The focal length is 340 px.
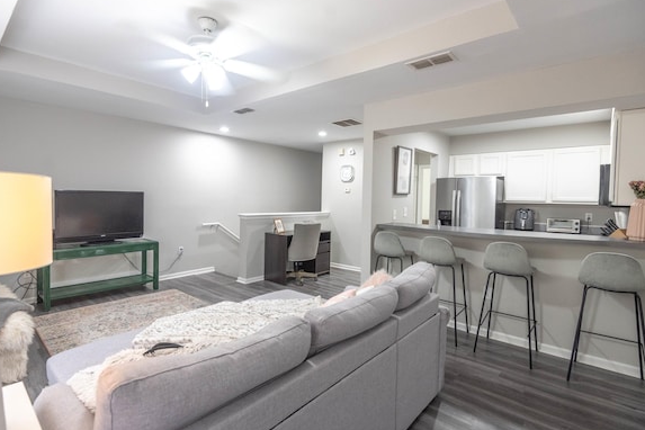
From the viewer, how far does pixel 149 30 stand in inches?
99.5

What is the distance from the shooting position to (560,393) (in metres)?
2.49

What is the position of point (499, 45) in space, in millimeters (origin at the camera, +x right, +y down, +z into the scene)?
(1218, -1174, 2356)

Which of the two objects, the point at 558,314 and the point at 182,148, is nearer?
the point at 558,314

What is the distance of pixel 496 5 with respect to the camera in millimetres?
2166

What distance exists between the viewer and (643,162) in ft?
9.08

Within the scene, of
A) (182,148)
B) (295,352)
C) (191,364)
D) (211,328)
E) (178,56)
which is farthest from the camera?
(182,148)

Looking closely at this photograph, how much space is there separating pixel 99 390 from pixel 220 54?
2.76 metres

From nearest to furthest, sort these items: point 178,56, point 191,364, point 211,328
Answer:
point 191,364 → point 211,328 → point 178,56

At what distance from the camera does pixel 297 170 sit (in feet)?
24.2

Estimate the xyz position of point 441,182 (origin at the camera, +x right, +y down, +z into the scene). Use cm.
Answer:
(187, -51, 539)

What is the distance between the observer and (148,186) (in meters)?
4.96

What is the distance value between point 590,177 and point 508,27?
362 cm

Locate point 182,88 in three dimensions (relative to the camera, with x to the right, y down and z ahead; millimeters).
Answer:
(-1672, -1513, 3929)

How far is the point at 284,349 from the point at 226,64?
2.64 meters

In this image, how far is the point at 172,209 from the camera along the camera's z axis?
5.27 m

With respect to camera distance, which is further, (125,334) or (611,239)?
(611,239)

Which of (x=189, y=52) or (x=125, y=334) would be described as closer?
(x=125, y=334)

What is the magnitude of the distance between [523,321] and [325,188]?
13.3ft

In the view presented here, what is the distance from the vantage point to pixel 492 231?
3.51 meters

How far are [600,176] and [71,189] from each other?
6792mm

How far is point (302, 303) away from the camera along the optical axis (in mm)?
2535

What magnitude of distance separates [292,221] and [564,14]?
14.6 feet
